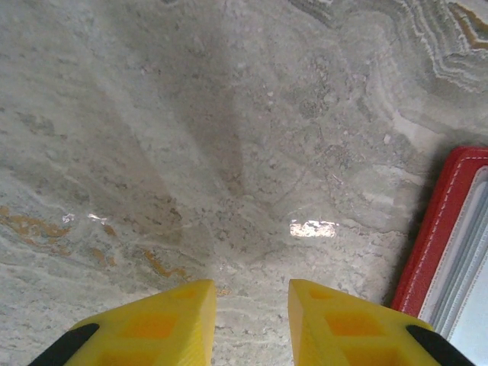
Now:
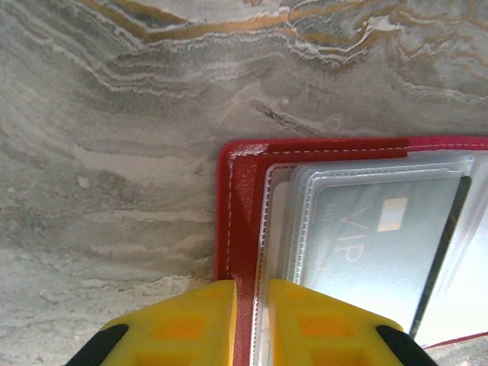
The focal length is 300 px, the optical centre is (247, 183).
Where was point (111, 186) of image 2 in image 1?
[400, 147]
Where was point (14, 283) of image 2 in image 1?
[306, 207]
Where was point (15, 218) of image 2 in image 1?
[335, 155]
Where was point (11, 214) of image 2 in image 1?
[335, 151]
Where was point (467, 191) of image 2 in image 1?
out of view
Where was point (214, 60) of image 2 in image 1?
out of view
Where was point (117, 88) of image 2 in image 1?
[440, 76]
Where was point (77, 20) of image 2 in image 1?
[443, 24]
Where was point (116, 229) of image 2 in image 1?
[385, 182]
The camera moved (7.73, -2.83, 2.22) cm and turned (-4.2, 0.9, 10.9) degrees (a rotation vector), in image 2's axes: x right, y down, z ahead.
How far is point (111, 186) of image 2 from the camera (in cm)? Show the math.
In image 1: (400, 147)
Lens distortion: small
Without the rotation = (400, 147) rotated by (4.2, -0.9, -10.9) degrees = (385, 97)
Shift in x = 385 − 111 = 274 px
Pixels from centre = 385 − 247 = 138 px
Depth = (focal length × move right − pixels from centre × move ahead) / shift = (300 × 7.73 − 138 × 2.22) / 274 = (2319 − 306.36) / 274 = 2012.64 / 274 = 7.3 cm
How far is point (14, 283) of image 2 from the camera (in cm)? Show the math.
In image 1: (306, 207)
Lens distortion: small
Without the rotation = (306, 207) rotated by (4.2, -0.9, -10.9) degrees = (302, 174)
Shift in x = 302 − 14 = 288 px
Pixels from centre = 302 − 247 = 55 px
Depth = (focal length × move right − pixels from centre × move ahead) / shift = (300 × 7.73 − 55 × 2.22) / 288 = (2319 − 122.1) / 288 = 2196.9 / 288 = 7.6 cm
